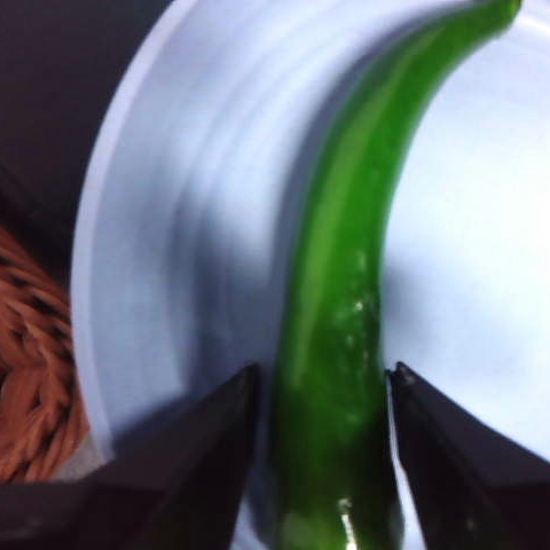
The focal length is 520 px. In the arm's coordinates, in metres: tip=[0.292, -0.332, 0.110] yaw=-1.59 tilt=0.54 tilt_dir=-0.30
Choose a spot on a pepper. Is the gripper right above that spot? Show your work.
Pepper: pixel (336, 311)
Spot straight below the gripper: (325, 380)
Gap right in the picture ≈ -0.001 m
Gap up in the picture ≈ 0.016 m
Picture right, in the arm's axes = (cos(yaw), sin(yaw)) = (cos(-1.59), sin(-1.59)) = (-0.019, -1.000)
Picture up, in the arm's axes = (-sin(yaw), cos(yaw)) = (1.000, -0.019)
Move = gap right × picture right + gap up × picture up = -0.001 × (-0.019, -1.000) + 0.016 × (1.000, -0.019) = (0.016, 0.001) m
Goal = tip + move = (0.292, -0.332) + (0.016, 0.001) = (0.308, -0.331) m
Distance to move = √(0.016² + 0.001²) = 0.016 m
Lined up (within 0.02 m)? 0.016 < 0.02, so yes
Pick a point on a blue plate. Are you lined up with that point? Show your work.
Blue plate: pixel (180, 149)
Spot straight below the gripper: (325, 380)
Gap right in the picture ≈ -0.036 m
Gap up in the picture ≈ 0.053 m
Picture right, in the arm's axes = (cos(yaw), sin(yaw)) = (cos(-1.59), sin(-1.59)) = (-0.019, -1.000)
Picture up, in the arm's axes = (-sin(yaw), cos(yaw)) = (1.000, -0.019)
Move = gap right × picture right + gap up × picture up = -0.036 × (-0.019, -1.000) + 0.053 × (1.000, -0.019) = (0.054, 0.035) m
Goal = tip + move = (0.292, -0.332) + (0.054, 0.035) = (0.346, -0.297) m
Distance to move = √(0.054² + 0.035²) = 0.064 m
Lined up (within 0.02 m)? 0.064 ≥ 0.02, so no
